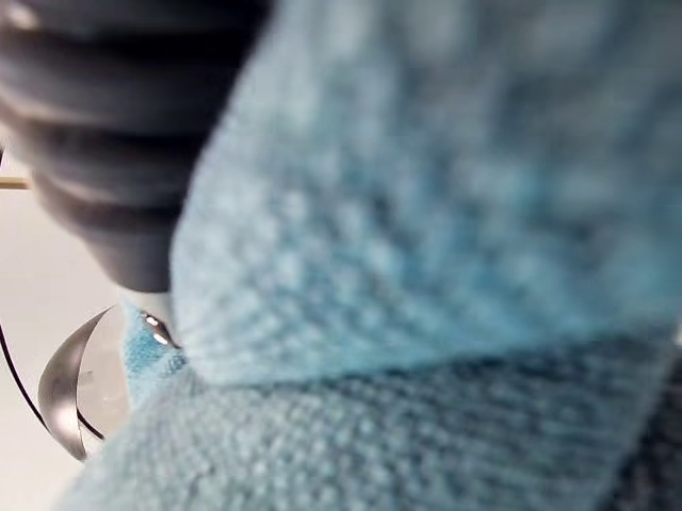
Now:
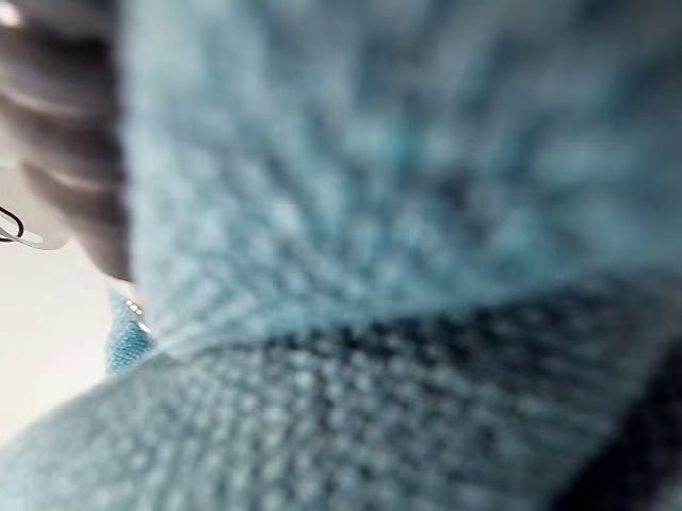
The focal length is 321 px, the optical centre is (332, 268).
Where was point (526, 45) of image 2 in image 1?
out of view
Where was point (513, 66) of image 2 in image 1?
out of view
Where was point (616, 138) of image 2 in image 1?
out of view
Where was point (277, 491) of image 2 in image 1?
out of view
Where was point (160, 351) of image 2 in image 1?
on the gripper
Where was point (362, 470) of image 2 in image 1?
out of view
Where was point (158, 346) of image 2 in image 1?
on the gripper
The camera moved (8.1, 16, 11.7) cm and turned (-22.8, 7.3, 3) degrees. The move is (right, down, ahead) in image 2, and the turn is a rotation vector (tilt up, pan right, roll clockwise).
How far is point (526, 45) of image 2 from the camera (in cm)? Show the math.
Same point in image 1: out of view, so can't triangulate
Estimated depth ≈ 3.9 cm
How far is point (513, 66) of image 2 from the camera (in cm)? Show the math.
Same point in image 1: out of view, so can't triangulate
Estimated depth ≈ 4.0 cm
